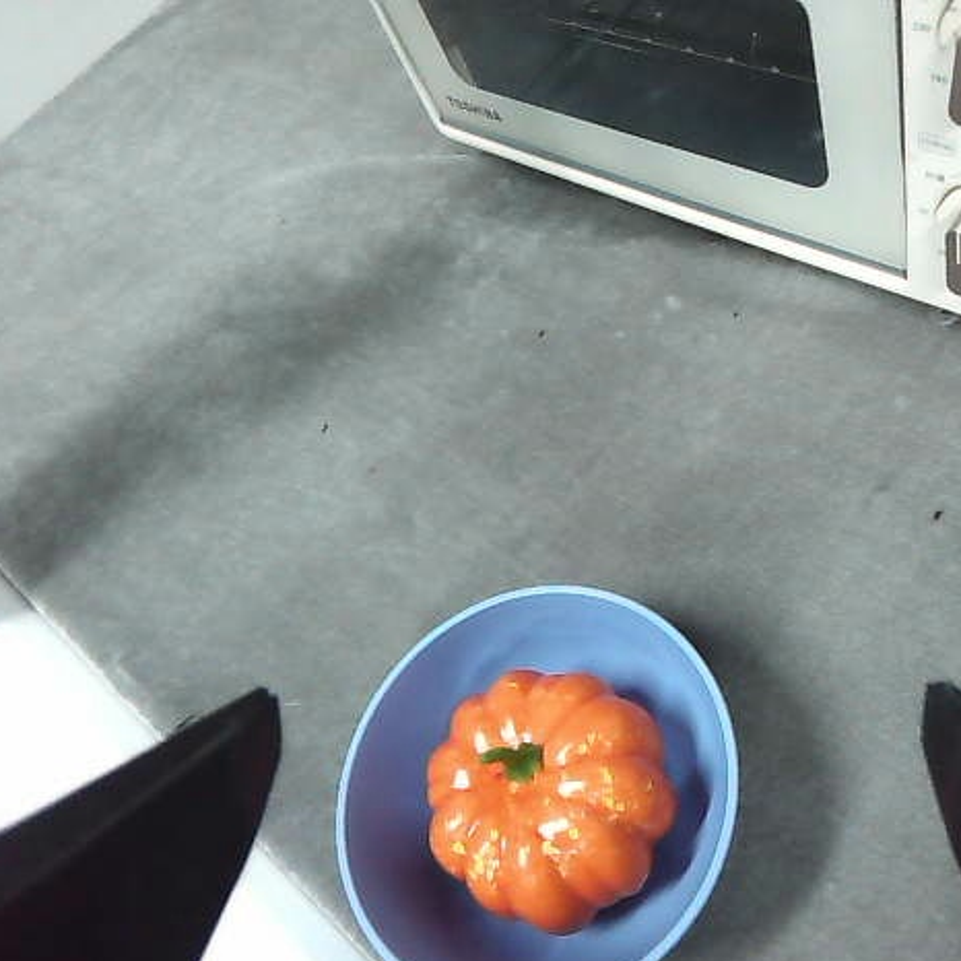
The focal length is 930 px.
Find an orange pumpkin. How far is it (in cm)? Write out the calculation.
Pixel: (551, 794)
Edge pixels: (495, 913), (602, 680)
Span in the image = √((602 − 495)² + (913 − 680)²) = 256 px
Real span ≈ 7.9 cm
Distance = focal length × real span / span in the image = 930 × 7.9 / 256 = 28.7 cm
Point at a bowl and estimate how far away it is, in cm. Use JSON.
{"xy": [419, 916], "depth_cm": 30.6}
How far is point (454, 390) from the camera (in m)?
0.469
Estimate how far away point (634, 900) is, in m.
0.316
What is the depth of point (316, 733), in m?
0.391
